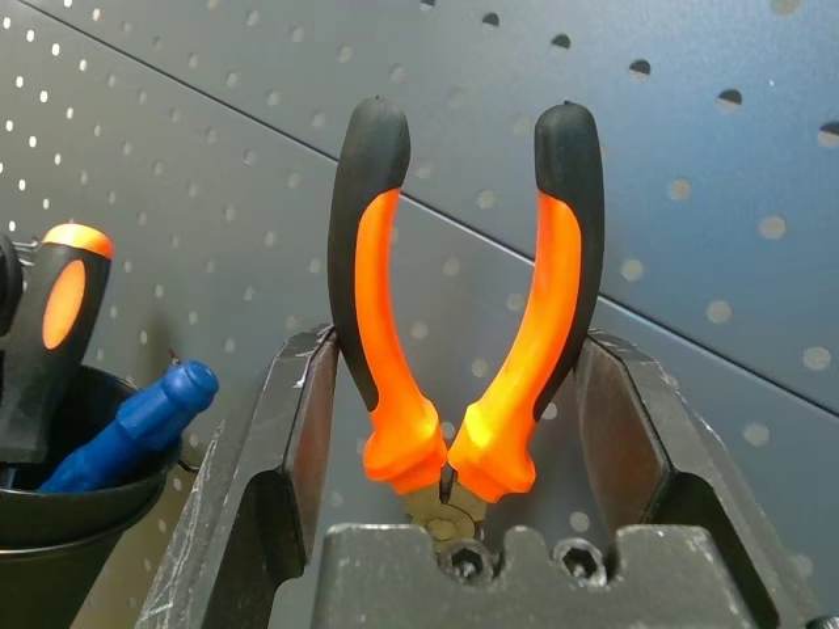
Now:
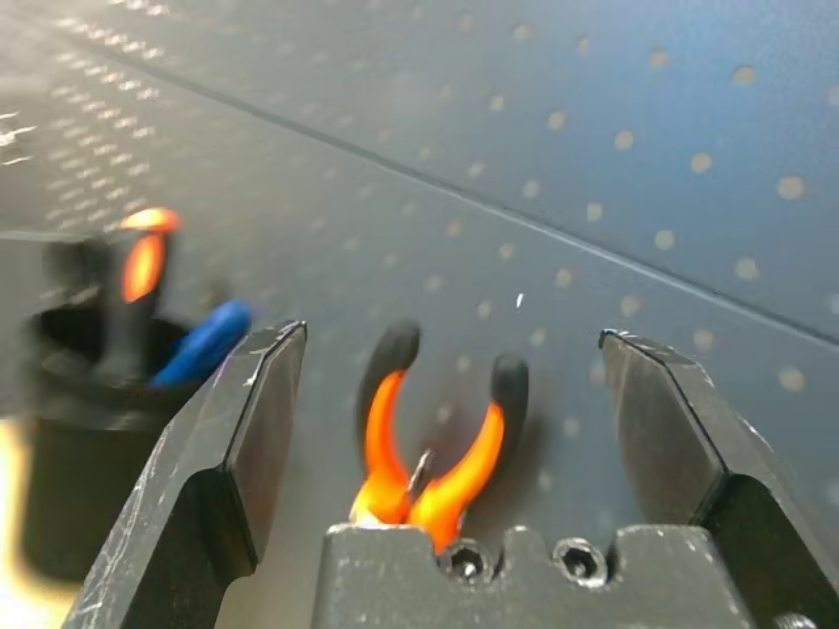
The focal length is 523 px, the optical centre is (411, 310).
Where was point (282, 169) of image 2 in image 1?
[265, 190]
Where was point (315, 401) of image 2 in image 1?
hidden
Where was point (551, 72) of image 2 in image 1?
[672, 120]
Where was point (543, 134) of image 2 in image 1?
[654, 196]
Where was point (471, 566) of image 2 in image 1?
on the gripper
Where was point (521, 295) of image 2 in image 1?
hidden
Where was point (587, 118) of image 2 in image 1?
[721, 185]
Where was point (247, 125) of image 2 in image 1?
[219, 126]
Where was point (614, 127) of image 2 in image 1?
[758, 202]
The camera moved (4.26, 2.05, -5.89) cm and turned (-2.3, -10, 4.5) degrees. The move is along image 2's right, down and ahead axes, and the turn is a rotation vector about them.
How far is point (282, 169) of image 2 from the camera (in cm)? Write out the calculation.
Match in image 1: (265, 190)
Lens distortion: small
With the camera's turn undone = (265, 190) rotated by (2.3, 10, -4.5) degrees = (349, 180)
Parallax in x = 349 − 282 = 67 px
Pixels from centre = 349 − 411 = -62 px
Depth = (focal length × move right − pixels from centre × move ahead) / parallax = (523 × 4.26 − (-62) × (-5.89)) / 67 = (2227.98 − 365.18) / 67 = 1862.8 / 67 = 27.8 cm
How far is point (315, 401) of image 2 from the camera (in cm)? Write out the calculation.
Match in image 1: hidden, so can't triangulate
Depth by eye ≈ 27.8 cm
